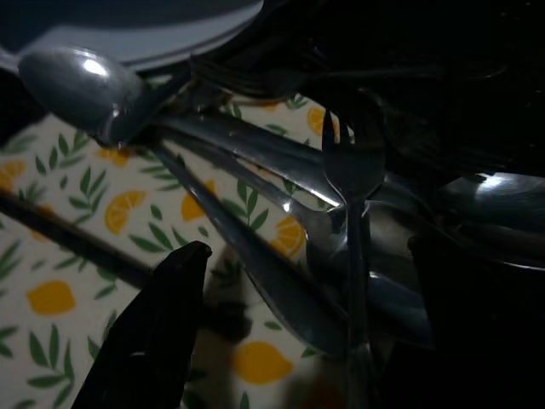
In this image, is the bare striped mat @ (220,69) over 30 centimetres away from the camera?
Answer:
I don't see any bare striped mat in this image.
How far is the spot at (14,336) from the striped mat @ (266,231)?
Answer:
I can't find the striped mat in this picture.
Check whether the camera can see a lemon-print mat.
Answer:
Yep.
What's the camera depth reading for the spot at (64,187)?
Answer:
15.2 centimetres.
How far does the camera sit from the spot at (186,135)?
Answer:
16.0 centimetres.
